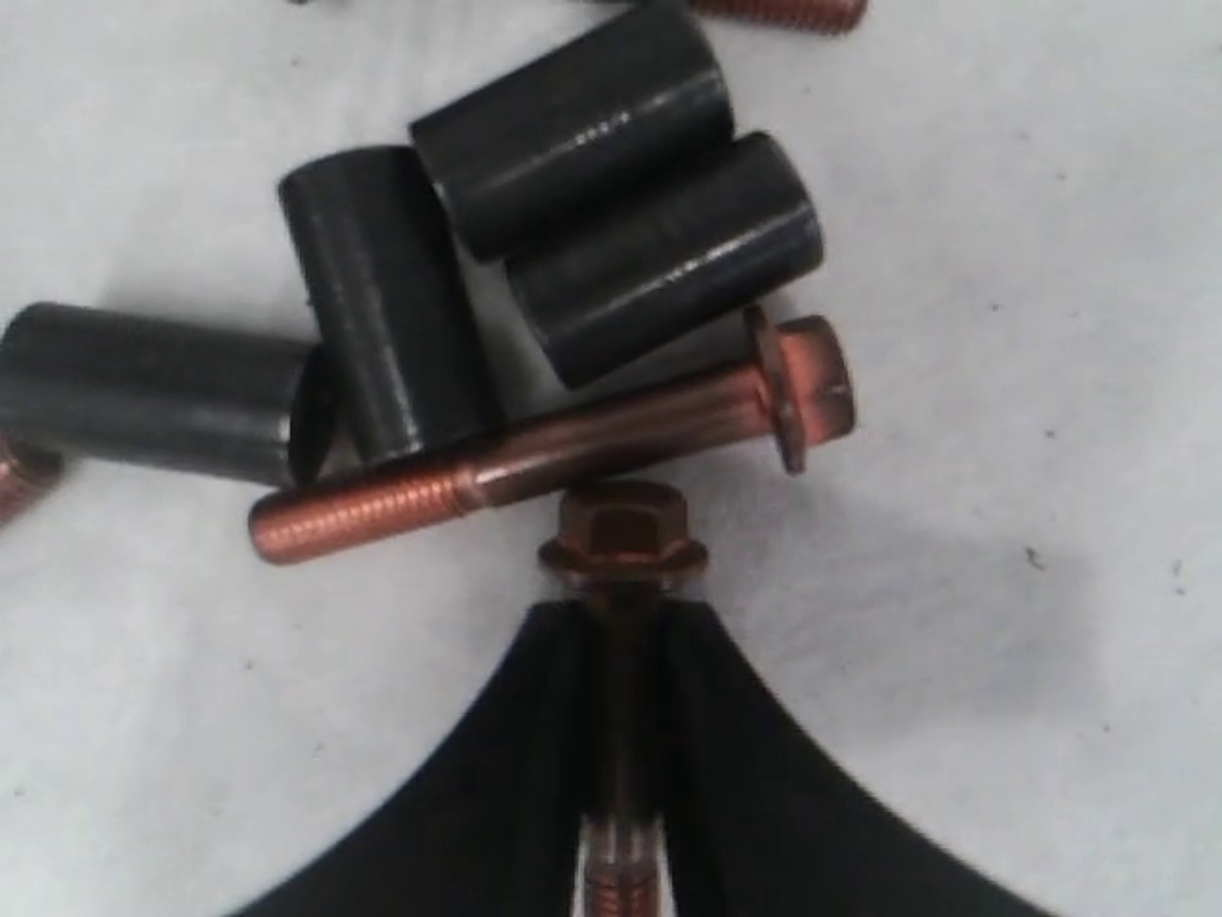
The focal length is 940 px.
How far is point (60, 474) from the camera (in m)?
0.121
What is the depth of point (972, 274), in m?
0.121
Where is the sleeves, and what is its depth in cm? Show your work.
Position in the image: (575, 128)
Edges: (440, 195), (715, 57)
Size in pixels = sqrt((715 - 440)^2 + (195 - 57)^2) = 308 px
Real size: about 3.4 cm
Distance from the camera = focal length * real size / size in pixels = 940 * 3.4 / 308 = 10.4 cm
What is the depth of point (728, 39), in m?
0.118
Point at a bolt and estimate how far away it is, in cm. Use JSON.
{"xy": [625, 545], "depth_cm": 10.7}
